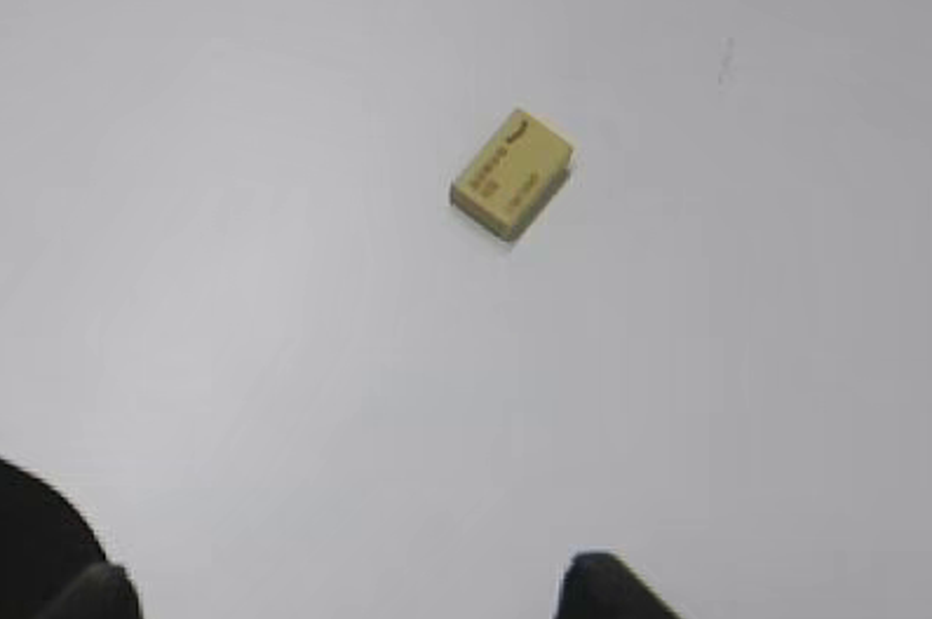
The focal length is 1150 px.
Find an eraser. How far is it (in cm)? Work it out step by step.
Location: (519, 167)
Endpoints: (477, 219), (550, 130)
Apparent span = √((550 − 477)² + (219 − 130)²) = 115 px
Physical span ≈ 3.4 cm
Distance from the camera = focal length × physical span ÷ apparent span = 1150 × 3.4 ÷ 115 = 34.0 cm
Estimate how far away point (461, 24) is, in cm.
35.5
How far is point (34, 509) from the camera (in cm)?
101.9
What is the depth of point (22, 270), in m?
0.331
